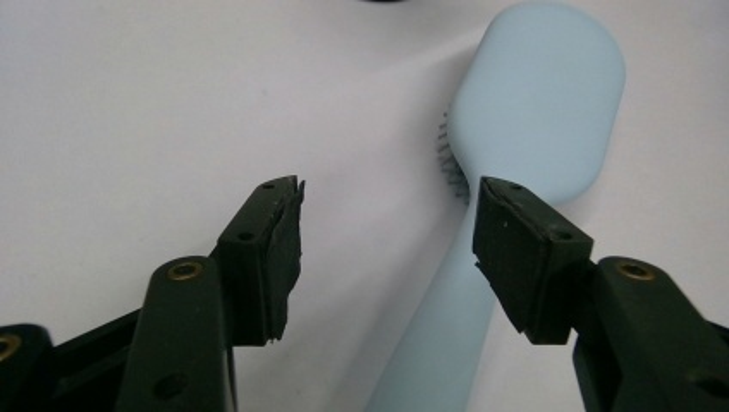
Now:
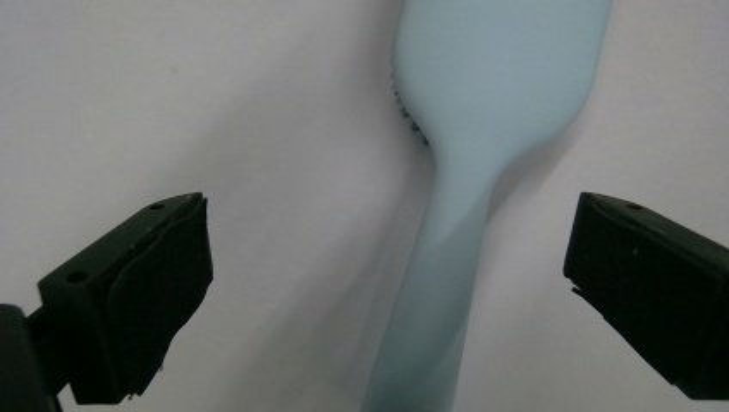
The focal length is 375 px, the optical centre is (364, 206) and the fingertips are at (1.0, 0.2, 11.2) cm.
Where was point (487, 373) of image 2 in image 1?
out of view
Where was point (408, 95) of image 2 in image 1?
[458, 132]
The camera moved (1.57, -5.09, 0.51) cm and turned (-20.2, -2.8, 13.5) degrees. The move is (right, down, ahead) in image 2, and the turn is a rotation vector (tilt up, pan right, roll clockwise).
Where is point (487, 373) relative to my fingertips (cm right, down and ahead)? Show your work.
Match in image 1: out of view, so can't triangulate
Estimated depth ≈ 14.7 cm
Right of the camera = (x − centre x) × depth / focal length = (487 − 364) × 14.7 / 375 = 4.8 cm
Down from the camera = (y − centre y) × depth / focal length = (373 − 206) × 14.7 / 375 = 6.5 cm
Offset = (right, down, depth) − fingertips = (4.8, 6.5, 14.7) − (1.0, 0.2, 11.2) = (3.8, 6.3, 3.5) cm
Between the fingers? no
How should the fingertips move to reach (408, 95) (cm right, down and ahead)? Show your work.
Match in image 1: (458, 132)
Lens distortion: small
Corrected for the turn = (458, 132) rotated by (20.2, 2.8, -13.5) degrees = (454, -51)
Shift in y = -51 − 95 = -146 px
Pixels from centre = -51 − 206 = -257 px
Depth = (focal length × move down − pixels from centre × move ahead) / shift = (375 × (-5.09) − (-257) × 0.51) / (-146) = (-1908.75 − (-131.07)) / (-146) = -1777.68 / (-146) = 12.2 cm
Right of the camera = (x − centre x) × depth / focal length = (408 − 364) × 12.2 / 375 = 1.4 cm
Down from the camera = (y − centre y) × depth / focal length = (95 − 206) × 12.2 / 375 = -3.6 cm
Offset = (right, down, depth) − fingertips = (1.4, -3.6, 12.2) − (1.0, 0.2, 11.2) = (0.4, -3.8, 1.0) cm
Between the fingers? no
